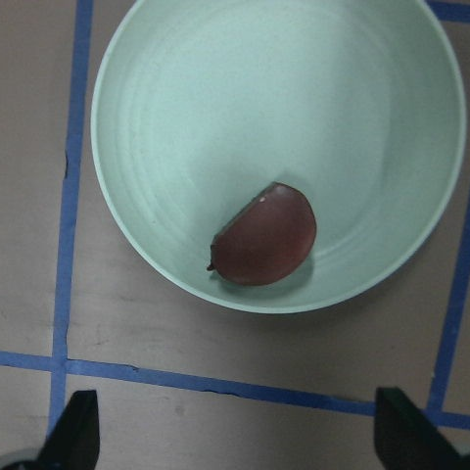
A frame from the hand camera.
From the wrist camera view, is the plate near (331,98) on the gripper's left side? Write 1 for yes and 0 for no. 0
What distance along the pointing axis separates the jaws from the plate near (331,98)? The plate near (331,98) is 112mm ahead.
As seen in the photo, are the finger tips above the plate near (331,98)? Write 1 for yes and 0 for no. 0.
